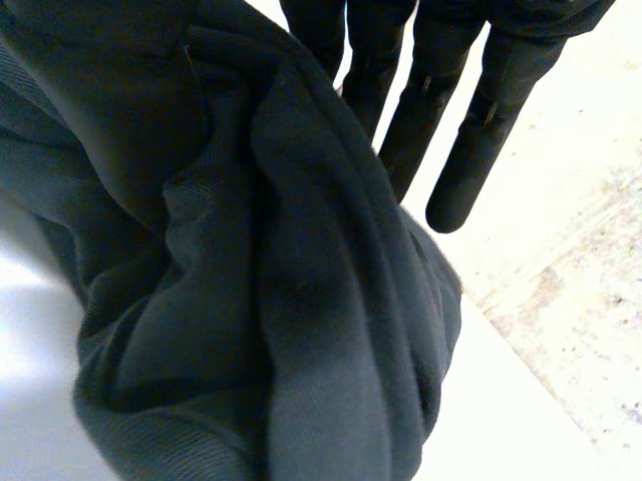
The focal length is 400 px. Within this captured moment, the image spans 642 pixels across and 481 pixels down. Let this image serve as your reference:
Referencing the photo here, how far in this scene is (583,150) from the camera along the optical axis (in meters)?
0.582

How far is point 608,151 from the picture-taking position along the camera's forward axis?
0.563m

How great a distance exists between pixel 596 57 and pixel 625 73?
0.167 ft

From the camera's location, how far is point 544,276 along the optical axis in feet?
1.892

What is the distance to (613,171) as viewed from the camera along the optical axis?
554 millimetres

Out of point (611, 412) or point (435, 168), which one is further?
point (435, 168)

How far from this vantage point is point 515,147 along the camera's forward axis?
64.3 centimetres

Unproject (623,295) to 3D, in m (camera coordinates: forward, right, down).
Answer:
(0.516, 0.404, 0.077)

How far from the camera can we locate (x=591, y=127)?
0.583 m

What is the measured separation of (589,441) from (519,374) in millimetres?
139

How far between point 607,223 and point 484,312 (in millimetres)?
210

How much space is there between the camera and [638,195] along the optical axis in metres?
0.530

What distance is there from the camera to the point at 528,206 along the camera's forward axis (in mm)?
611

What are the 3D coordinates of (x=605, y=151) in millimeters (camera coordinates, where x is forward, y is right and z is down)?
(565, 416, -124)

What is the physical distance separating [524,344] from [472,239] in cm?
17.6

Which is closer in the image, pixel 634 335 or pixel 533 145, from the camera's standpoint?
pixel 634 335

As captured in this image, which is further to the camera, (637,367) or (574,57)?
(574,57)
